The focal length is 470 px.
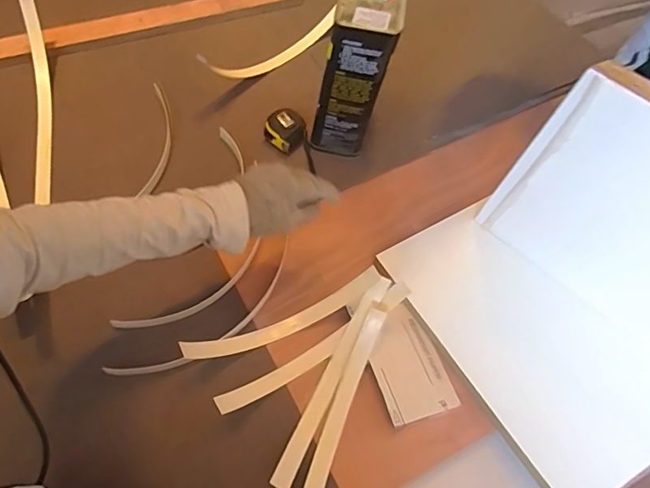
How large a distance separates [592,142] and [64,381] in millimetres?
762

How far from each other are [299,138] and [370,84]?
0.177 metres

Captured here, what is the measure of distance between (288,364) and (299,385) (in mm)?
31

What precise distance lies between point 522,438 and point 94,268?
0.557 metres

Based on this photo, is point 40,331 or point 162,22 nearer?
point 40,331

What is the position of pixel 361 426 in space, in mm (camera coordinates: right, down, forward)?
(44, 235, 611)

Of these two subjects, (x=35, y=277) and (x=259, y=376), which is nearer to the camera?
(x=35, y=277)

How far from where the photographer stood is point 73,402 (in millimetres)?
572

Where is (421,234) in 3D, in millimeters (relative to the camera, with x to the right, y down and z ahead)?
(142, -14, 752)

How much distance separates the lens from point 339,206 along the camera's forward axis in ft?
2.485

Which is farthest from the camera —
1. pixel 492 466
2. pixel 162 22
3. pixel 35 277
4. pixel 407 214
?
pixel 162 22

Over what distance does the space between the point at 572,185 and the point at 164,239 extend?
56.3 cm

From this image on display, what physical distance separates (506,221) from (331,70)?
0.348m

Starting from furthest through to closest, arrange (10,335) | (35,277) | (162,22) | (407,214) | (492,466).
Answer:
1. (162,22)
2. (407,214)
3. (492,466)
4. (10,335)
5. (35,277)

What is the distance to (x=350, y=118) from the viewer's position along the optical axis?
29.21 inches

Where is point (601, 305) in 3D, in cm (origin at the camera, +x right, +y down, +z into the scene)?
(38.9, 9.0, 73.9)

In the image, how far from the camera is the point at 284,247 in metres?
0.702

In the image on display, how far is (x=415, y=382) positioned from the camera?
652 millimetres

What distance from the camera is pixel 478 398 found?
65.8 cm

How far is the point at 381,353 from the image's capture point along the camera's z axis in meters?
0.656

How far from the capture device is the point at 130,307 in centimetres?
62.7

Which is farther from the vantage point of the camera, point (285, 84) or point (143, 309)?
point (285, 84)

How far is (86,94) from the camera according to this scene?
0.767m
